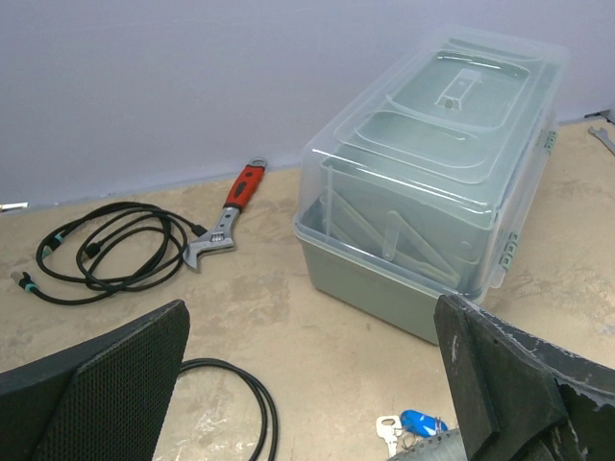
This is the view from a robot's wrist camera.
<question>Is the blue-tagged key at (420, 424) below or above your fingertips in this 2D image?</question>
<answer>Below.</answer>
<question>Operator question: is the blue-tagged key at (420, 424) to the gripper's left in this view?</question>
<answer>no</answer>
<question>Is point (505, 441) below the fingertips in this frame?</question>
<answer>Yes.</answer>
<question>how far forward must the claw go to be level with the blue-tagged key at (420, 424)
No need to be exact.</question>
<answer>About 5 centimeters.</answer>
